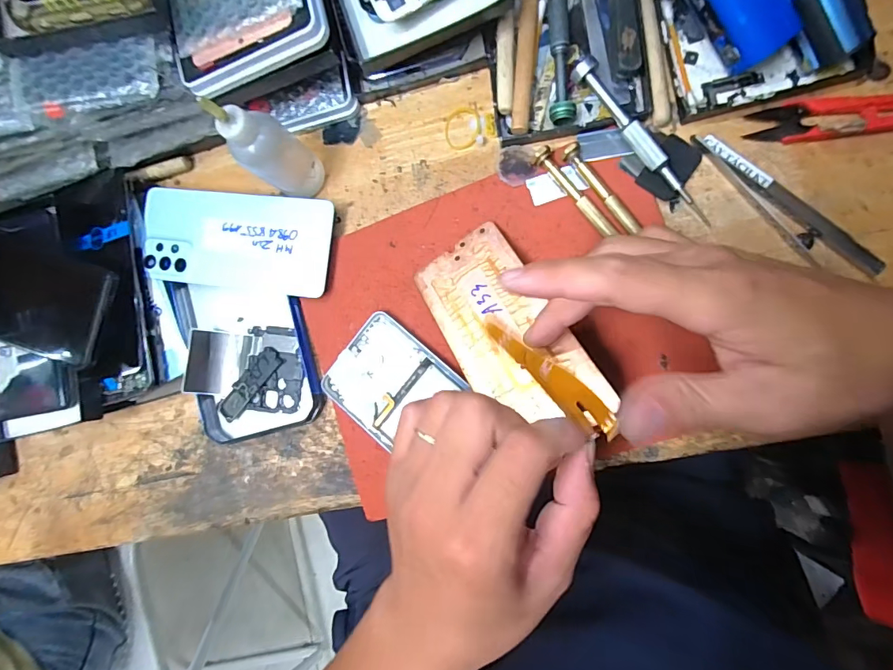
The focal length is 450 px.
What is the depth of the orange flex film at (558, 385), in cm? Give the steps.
Edges: (491, 317), (612, 438)
Physical span parallel to the image plane ≈ 9.3 cm
Span in pixels = √((612 - 491)² + (438 - 317)²) = 171 px
Depth = focal length · physical span / span in pixels = 450 · 9.3 / 171 = 24.5 cm
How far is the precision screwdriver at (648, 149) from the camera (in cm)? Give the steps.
Edges: (574, 57), (710, 226)
Physical span parallel to the image plane ≈ 13.6 cm
Span in pixels = √((710 - 574)² + (226 - 57)²) = 217 px
Depth = focal length · physical span / span in pixels = 450 · 13.6 / 217 = 28.2 cm
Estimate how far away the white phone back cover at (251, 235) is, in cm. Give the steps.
Edges: (143, 234), (330, 250)
Physical span parallel to the image plane ≈ 14.0 cm
Span in pixels = √((330 - 143)² + (250 - 234)²) = 188 px
Depth = focal length · physical span / span in pixels = 450 · 14.0 / 188 = 33.5 cm
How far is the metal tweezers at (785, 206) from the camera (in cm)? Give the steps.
Edges: (691, 140), (875, 278)
Physical span parallel to the image plane ≈ 14.1 cm
Span in pixels = √((875 - 691)² + (278 - 140)²) = 230 px
Depth = focal length · physical span / span in pixels = 450 · 14.1 / 230 = 27.6 cm
